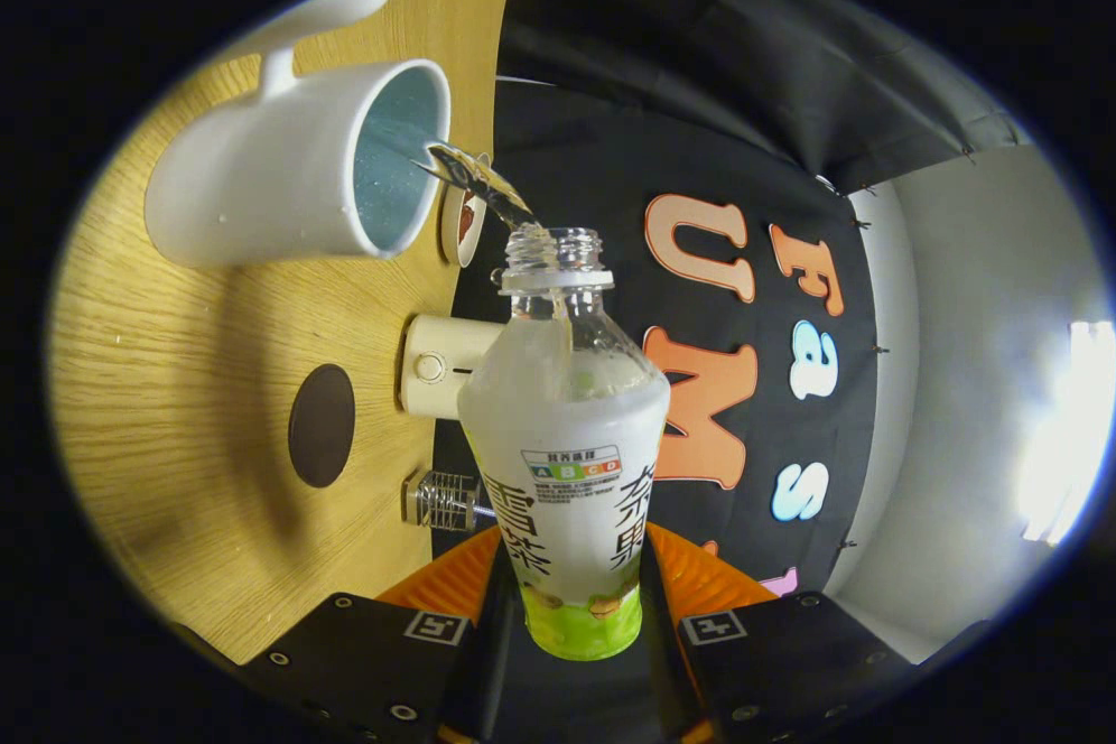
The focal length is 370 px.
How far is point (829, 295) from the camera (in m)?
0.923
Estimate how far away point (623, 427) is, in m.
0.082
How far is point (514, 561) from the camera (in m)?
0.112
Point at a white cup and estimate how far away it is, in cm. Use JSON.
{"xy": [328, 197], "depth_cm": 4.5}
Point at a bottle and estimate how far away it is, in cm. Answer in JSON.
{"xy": [563, 401], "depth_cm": 8.0}
